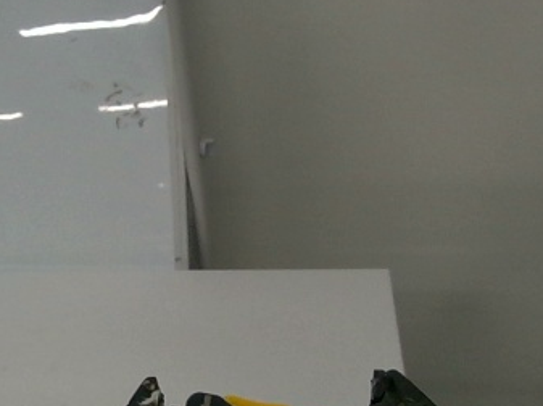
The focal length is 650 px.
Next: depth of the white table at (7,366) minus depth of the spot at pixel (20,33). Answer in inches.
-6.3

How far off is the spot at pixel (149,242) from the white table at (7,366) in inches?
9.4

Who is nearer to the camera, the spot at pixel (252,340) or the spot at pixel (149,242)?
spot at pixel (252,340)

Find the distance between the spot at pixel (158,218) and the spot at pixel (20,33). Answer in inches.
11.2

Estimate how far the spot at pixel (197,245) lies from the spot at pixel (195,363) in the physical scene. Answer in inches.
8.5

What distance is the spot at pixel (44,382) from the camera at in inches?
23.6

